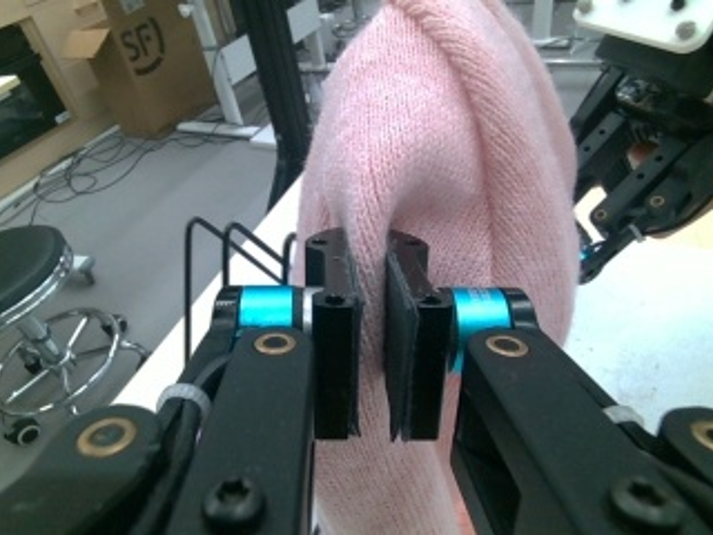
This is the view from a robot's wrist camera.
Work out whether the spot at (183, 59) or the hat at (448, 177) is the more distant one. the spot at (183, 59)
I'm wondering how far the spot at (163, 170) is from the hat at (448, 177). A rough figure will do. roughly 208 centimeters
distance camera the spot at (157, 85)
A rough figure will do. roughly 211 centimeters
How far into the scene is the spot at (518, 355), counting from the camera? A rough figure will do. roughly 7 centimeters
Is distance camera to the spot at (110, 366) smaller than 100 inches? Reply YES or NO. YES
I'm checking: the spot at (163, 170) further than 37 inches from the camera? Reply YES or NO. YES
